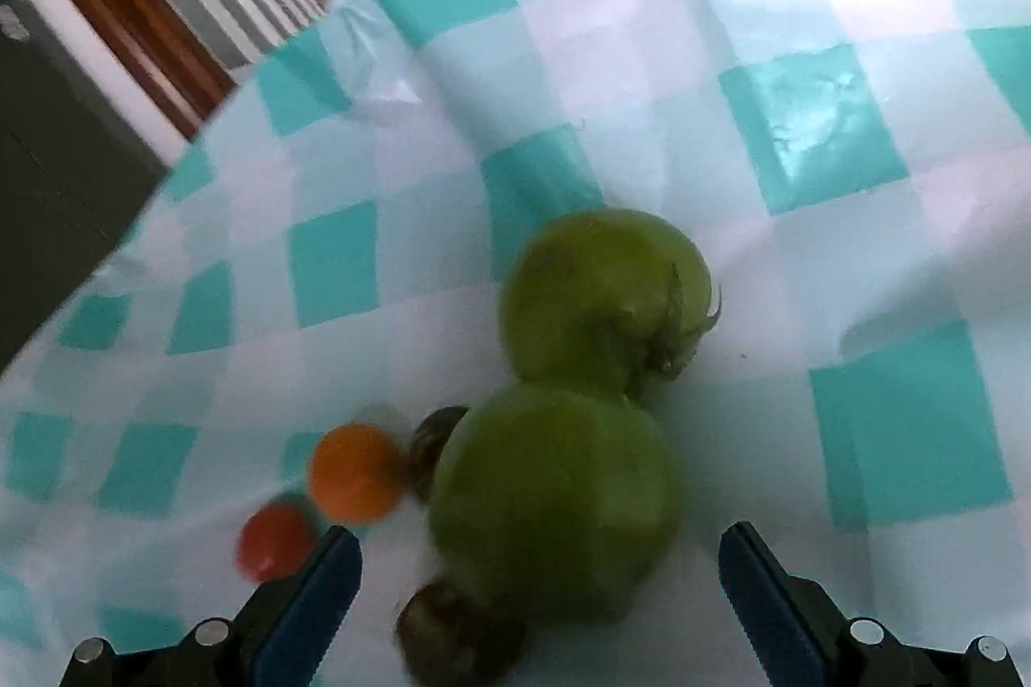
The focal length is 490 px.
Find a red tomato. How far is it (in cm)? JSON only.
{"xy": [277, 538], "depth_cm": 17.8}
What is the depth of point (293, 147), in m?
0.211
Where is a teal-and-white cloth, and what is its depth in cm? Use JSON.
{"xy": [900, 97], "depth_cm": 11.3}
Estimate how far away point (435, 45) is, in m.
0.161
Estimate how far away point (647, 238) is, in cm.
12.8
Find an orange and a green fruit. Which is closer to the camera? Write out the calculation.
Orange: pixel (356, 474), depth ≈ 17.1 cm
Green fruit: pixel (555, 506), depth ≈ 9.3 cm
Compare the depths: 9.3 < 17.1
Closer to the camera: green fruit
